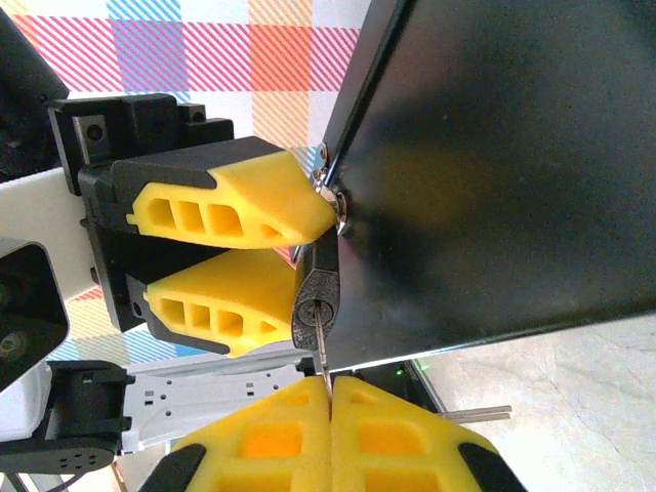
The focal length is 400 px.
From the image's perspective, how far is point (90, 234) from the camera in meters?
0.152

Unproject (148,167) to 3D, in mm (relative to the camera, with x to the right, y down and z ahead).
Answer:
(-55, -25, 126)

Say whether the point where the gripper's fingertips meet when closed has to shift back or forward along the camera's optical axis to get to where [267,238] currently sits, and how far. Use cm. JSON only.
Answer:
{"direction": "forward", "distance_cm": 3.1}

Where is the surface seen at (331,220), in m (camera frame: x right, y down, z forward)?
(0.003, -0.009, 0.131)

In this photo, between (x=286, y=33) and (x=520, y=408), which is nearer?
(x=520, y=408)

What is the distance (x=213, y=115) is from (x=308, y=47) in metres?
0.169

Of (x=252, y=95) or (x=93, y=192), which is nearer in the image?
(x=93, y=192)

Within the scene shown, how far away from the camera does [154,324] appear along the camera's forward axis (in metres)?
0.154

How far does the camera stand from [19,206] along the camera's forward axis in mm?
136

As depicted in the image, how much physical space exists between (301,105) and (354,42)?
0.386 feet

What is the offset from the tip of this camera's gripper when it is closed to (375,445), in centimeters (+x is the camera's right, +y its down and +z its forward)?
(0.8, 0.1, -2.1)

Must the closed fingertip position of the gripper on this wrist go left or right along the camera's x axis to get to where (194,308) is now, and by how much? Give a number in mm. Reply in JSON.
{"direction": "left", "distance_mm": 48}

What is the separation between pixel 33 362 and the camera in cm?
13.5

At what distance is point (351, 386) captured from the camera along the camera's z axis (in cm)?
8.3

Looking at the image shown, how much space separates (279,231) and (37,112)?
0.143m

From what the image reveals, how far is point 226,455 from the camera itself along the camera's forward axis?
0.201ft

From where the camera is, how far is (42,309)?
13.6 centimetres

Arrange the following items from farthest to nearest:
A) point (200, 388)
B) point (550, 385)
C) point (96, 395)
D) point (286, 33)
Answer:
point (286, 33)
point (200, 388)
point (96, 395)
point (550, 385)

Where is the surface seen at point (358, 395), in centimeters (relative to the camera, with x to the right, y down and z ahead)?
(0.7, 3.0, 8.0)

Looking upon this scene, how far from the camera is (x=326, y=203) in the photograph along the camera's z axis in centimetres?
13.4

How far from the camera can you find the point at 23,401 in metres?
0.333

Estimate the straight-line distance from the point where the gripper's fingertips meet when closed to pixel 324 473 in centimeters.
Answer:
3.6

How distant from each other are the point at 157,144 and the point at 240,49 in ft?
1.523

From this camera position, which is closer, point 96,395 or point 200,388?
point 96,395

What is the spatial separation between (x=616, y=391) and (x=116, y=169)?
29.0cm

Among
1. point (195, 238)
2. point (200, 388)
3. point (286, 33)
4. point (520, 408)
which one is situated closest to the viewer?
point (195, 238)

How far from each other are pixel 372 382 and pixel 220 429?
1.521ft
